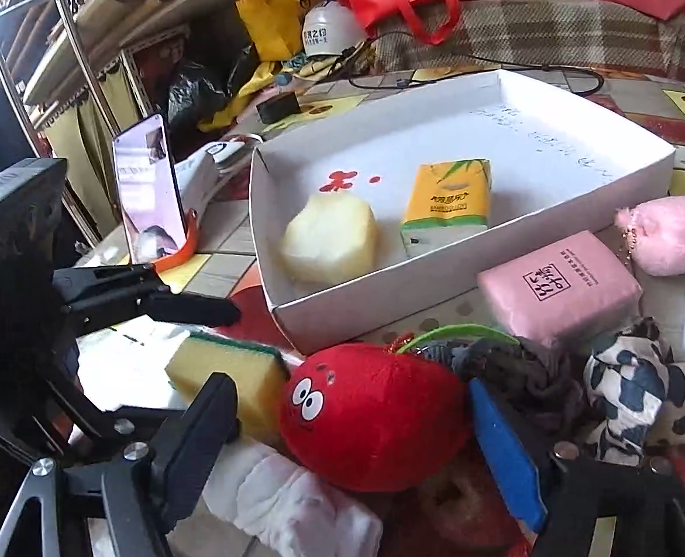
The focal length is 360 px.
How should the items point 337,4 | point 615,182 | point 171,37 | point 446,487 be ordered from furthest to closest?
point 171,37 > point 337,4 > point 615,182 > point 446,487

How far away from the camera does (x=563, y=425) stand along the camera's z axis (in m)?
0.103

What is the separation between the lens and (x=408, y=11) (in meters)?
0.549

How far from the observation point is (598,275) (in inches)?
5.18

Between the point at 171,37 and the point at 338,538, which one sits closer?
the point at 338,538

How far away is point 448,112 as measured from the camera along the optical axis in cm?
35.6

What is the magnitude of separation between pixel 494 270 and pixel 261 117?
1.738ft

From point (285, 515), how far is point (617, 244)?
0.223 m

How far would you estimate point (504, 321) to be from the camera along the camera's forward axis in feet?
0.471

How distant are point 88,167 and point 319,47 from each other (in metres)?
1.157

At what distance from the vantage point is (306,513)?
0.097 metres

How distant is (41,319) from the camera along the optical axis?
0.130 m

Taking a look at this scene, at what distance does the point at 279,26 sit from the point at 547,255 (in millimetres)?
947

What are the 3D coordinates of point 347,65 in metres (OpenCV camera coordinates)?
(0.010, -0.508, 0.757)

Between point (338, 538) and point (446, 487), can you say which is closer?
point (338, 538)

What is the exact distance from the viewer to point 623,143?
21.0 cm

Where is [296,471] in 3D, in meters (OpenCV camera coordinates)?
(-0.017, 0.068, 0.115)

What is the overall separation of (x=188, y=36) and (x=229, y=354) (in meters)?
1.263

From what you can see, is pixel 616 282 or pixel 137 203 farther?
pixel 137 203

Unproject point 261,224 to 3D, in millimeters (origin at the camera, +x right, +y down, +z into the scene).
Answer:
(-55, -36, 238)

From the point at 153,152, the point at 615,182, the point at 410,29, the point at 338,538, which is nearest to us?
the point at 338,538

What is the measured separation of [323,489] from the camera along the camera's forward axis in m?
0.105

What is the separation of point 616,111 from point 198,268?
0.472 metres
